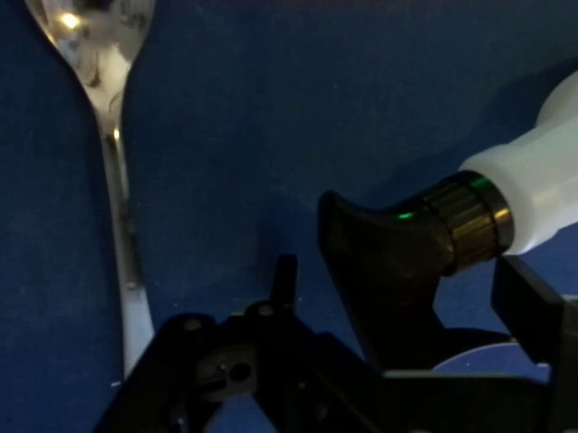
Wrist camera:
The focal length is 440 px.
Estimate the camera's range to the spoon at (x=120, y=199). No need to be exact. 14 centimeters
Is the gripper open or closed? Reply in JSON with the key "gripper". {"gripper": "open"}
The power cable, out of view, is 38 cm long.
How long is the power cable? 38 cm
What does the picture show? A black gripper over a dark blue surface, with a metal spoon on the left and a white bottle with a black spray-style top on the right.
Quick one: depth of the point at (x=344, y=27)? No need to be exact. 15 centimeters
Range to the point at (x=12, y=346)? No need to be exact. 14 centimeters
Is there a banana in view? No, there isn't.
